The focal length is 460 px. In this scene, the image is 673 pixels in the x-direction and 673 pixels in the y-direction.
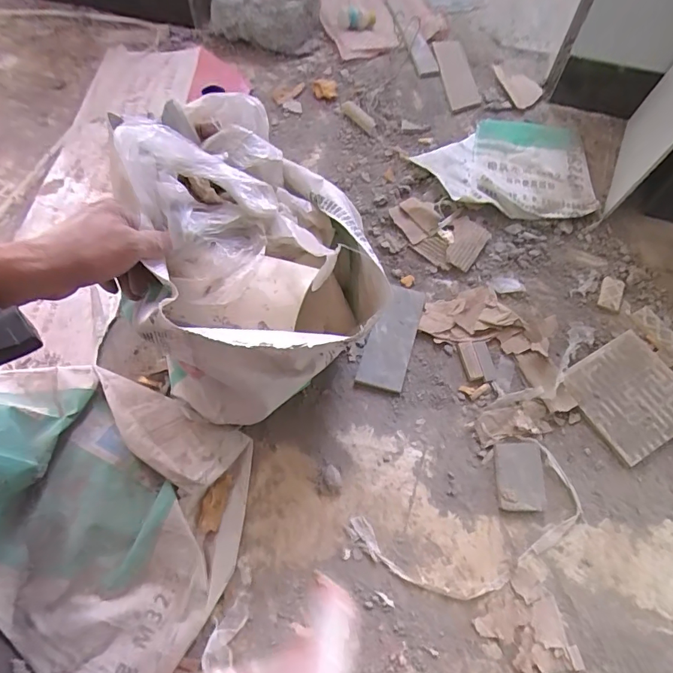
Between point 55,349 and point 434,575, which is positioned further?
point 55,349

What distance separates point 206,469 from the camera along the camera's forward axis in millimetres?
567

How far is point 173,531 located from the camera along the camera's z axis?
550 millimetres

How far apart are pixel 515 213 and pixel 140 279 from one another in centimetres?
55.9

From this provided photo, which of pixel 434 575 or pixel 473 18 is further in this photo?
pixel 473 18

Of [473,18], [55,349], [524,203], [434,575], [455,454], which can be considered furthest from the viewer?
[473,18]

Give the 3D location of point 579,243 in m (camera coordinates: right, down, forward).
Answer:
(0.373, -0.143, 0.709)

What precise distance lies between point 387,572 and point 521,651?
158 mm

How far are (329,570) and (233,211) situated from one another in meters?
0.420

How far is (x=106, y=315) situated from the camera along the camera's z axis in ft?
2.205

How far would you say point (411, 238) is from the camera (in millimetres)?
727

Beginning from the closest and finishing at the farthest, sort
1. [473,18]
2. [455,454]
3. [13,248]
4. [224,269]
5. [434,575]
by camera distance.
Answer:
[13,248], [224,269], [434,575], [455,454], [473,18]

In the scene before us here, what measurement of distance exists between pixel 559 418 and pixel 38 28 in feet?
3.605

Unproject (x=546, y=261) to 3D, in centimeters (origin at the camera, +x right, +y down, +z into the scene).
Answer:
(31.9, -11.4, 70.3)

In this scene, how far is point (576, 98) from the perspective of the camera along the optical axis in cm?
78.1

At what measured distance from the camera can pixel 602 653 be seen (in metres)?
0.496

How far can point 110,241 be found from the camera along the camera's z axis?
38.6 cm

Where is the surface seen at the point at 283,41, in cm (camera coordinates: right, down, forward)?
(-9.7, -54.3, 85.0)

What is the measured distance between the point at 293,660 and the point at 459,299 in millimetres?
491

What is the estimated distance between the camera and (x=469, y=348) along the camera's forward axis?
0.652 meters

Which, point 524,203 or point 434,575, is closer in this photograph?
point 434,575

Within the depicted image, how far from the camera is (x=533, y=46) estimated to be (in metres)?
0.875

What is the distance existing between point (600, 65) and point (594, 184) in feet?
0.591
